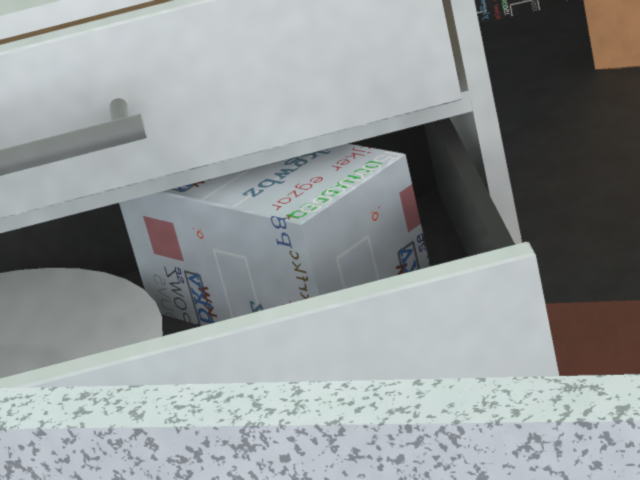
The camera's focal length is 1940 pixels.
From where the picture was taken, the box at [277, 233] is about 84.0 centimeters away.
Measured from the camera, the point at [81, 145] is 81.5 centimeters away.
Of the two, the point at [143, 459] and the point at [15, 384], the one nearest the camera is the point at [143, 459].
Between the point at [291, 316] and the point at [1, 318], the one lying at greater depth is the point at [1, 318].
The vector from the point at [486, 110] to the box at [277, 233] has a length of 11.8 centimeters.
